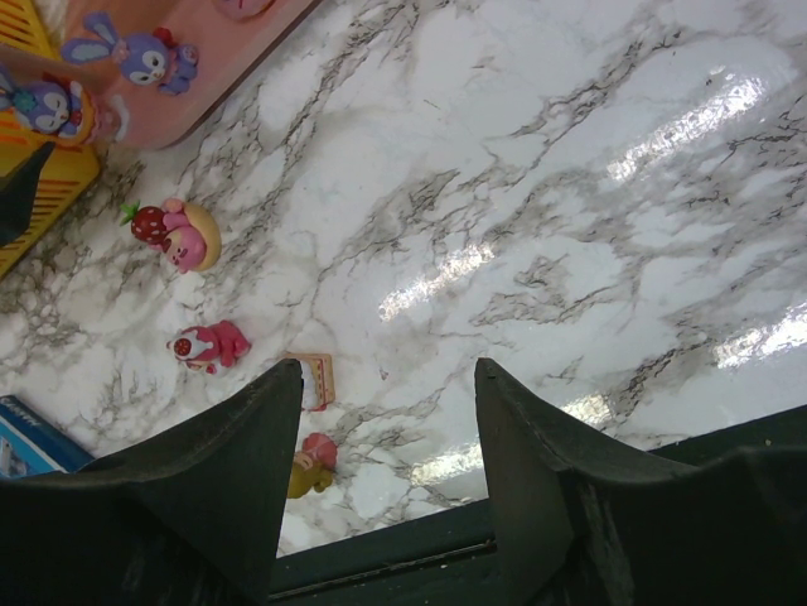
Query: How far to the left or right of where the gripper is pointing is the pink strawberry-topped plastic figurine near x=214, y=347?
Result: 14.6 centimetres left
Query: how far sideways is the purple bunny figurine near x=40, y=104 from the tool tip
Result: 24.8 centimetres left
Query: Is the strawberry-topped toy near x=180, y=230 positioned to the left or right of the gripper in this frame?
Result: left
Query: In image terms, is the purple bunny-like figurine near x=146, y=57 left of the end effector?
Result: yep
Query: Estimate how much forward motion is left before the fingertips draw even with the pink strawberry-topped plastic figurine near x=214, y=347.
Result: 14.8 centimetres
